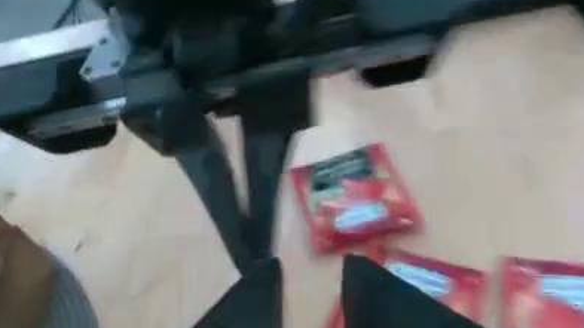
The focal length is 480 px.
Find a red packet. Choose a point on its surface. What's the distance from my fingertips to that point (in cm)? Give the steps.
Where the fingertips would meet: at (307, 268), depth ≈ 11.0 cm
Red packet: at (355, 201), depth ≈ 29.7 cm
Ahead = object depth − fingertip depth = 29.7 − 11.0 = 18.7 cm
Right of the fingertips ≈ 4.7 cm
Down from the fingertips ≈ -0.9 cm
Straight-line distance = √(ahead² + right² + down²) = √(18.7² + 4.7² + (-0.9)²) = 19.3 cm
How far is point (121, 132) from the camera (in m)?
0.426
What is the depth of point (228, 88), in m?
0.178
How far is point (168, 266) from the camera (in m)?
0.307
